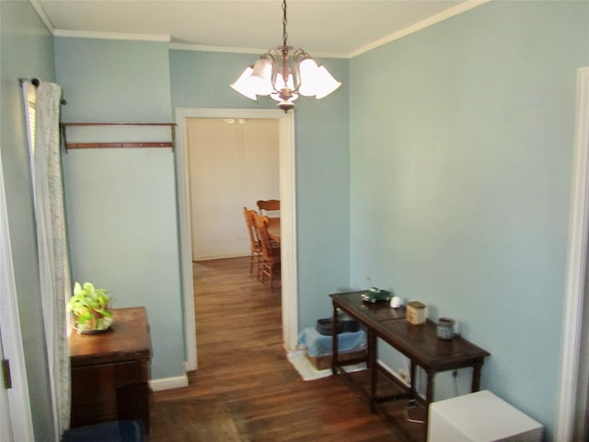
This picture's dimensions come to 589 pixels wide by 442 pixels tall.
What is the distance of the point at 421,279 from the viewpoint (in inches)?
125

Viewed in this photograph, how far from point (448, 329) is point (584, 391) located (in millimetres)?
754

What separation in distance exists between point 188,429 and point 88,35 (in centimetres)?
275

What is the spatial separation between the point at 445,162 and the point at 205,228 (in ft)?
18.4

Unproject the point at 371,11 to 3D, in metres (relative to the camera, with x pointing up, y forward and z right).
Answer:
(1.27, 2.73, 0.46)

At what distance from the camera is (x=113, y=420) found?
2469 millimetres

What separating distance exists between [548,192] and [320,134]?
2.13 metres

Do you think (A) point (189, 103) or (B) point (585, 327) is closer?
(B) point (585, 327)

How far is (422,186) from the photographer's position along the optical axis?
3086 millimetres

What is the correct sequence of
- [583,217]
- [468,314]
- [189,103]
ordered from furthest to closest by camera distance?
1. [189,103]
2. [468,314]
3. [583,217]

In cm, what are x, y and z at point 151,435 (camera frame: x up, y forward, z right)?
(-140, 295, -93)

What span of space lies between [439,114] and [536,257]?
1102mm

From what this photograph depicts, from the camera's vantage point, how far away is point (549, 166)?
214 cm

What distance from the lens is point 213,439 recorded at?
290cm

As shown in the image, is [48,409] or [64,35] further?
[64,35]

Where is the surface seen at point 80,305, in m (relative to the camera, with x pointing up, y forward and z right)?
(-0.50, 2.69, -1.27)

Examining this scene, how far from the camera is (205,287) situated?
20.5 ft

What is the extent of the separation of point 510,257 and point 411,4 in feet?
5.03

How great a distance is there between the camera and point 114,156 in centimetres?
321

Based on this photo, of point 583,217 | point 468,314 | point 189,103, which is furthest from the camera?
point 189,103

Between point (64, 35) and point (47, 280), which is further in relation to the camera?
point (64, 35)

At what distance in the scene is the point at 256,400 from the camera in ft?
11.1

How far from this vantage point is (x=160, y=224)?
11.0ft
